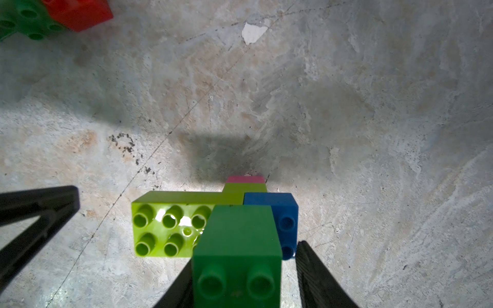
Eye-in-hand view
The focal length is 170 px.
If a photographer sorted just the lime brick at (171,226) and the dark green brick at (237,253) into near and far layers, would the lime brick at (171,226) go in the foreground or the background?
the background
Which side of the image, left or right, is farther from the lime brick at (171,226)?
right
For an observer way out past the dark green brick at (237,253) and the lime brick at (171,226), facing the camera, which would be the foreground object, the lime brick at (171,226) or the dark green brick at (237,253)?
the lime brick
